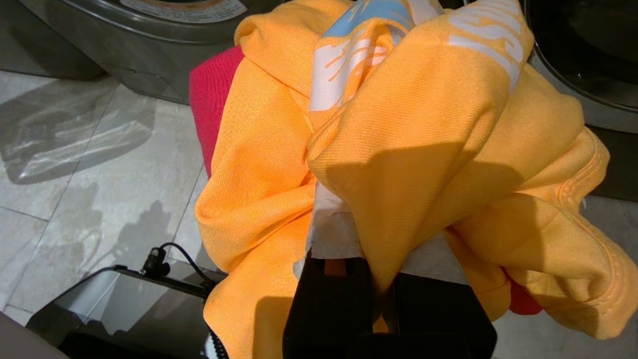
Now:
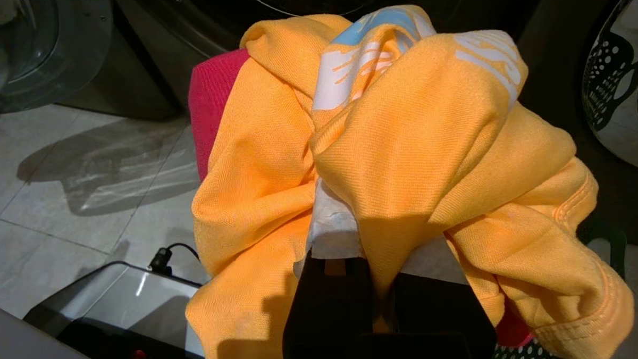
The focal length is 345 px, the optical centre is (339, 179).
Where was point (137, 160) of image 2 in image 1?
[72, 124]
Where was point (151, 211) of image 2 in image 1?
[86, 176]
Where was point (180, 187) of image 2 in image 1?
[114, 150]
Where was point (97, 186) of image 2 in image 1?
[33, 153]
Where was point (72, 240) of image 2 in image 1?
[13, 209]
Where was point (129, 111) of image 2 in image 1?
[56, 72]
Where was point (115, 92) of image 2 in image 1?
[30, 52]
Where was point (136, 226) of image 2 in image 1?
[73, 192]
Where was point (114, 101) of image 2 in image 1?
[36, 62]
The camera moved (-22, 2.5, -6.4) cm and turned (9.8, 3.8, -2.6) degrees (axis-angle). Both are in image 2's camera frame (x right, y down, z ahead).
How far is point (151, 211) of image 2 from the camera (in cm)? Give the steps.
In image 1: (86, 176)
Lens distortion: small
Without the rotation = (86, 176) rotated by (-9.8, -3.8, 2.6) degrees = (45, 224)
Disparity in x = 45 - 151 = -106 px
Pixels from centre = 45 - 339 = -294 px
Depth = (focal length * move right - pixels from centre * move ahead) / disparity = (345 * (-22) - (-294) * (-6.4)) / (-106) = (-7590 - 1881.6) / (-106) = -9471.6 / (-106) = 89.4 cm
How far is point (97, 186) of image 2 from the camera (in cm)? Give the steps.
In image 1: (33, 153)
Lens distortion: small
Without the rotation = (33, 153) rotated by (-9.8, -3.8, 2.6) degrees = (-10, 197)
Disparity in x = -10 - 97 = -107 px
Pixels from centre = -10 - 339 = -349 px
Depth = (focal length * move right - pixels from centre * move ahead) / disparity = (345 * (-22) - (-349) * (-6.4)) / (-107) = (-7590 - 2233.6) / (-107) = -9823.6 / (-107) = 91.8 cm
